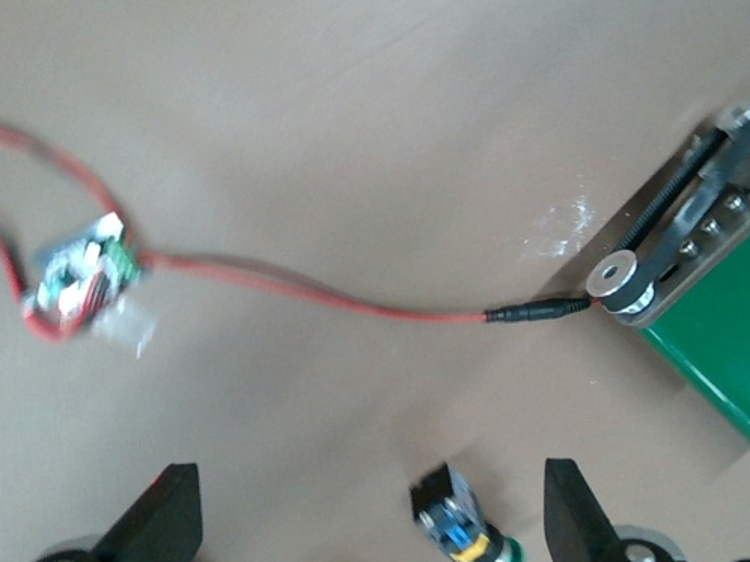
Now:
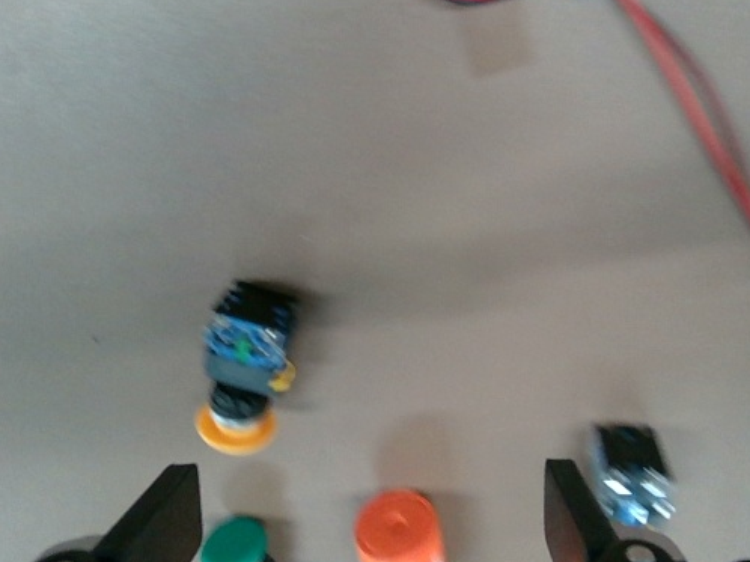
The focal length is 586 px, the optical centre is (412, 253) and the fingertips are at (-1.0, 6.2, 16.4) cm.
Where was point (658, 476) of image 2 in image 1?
[448, 500]
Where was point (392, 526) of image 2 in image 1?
out of view
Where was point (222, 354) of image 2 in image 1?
out of view
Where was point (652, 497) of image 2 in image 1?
[457, 517]
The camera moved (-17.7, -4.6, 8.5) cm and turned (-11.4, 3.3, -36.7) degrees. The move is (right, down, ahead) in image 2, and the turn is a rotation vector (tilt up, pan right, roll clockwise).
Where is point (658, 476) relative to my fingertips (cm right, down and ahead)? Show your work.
Same point in image 1: (448, 500)
Lens distortion: small
Corrected for the turn = (448, 500) rotated by (11.4, -3.3, 36.7) degrees = (304, 344)
Parallax in x = 304 - 658 = -354 px
Pixels from centre = 304 - 412 = -108 px
Depth = (focal length × move right - pixels from centre × move ahead) / parallax = (586 × (-17.7) - (-108) × 8.5) / (-354) = (-10372.2 - (-918)) / (-354) = -9454.2 / (-354) = 26.7 cm
Right of the camera ≈ 11.4 cm
Down from the camera ≈ 10.3 cm
Offset = (right, down, depth) - fingertips = (11.4, 10.3, 26.7) - (-1.0, 6.2, 16.4) = (12.4, 4.1, 10.3) cm
Would the fingertips close on that exact spot? no
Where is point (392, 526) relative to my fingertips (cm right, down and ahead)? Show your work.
Same point in image 1: out of view, so can't triangulate
Depth ≈ 31.5 cm
Right of the camera = (x - centre x) × depth / focal length = (392 - 412) × 31.5 / 586 = -1.1 cm
Down from the camera = (y - centre y) × depth / focal length = (526 - 253) × 31.5 / 586 = 14.7 cm
Offset = (right, down, depth) - fingertips = (-1.1, 14.7, 31.5) - (-1.0, 6.2, 16.4) = (-0.1, 8.5, 15.1) cm
Would the fingertips close on that exact spot? no
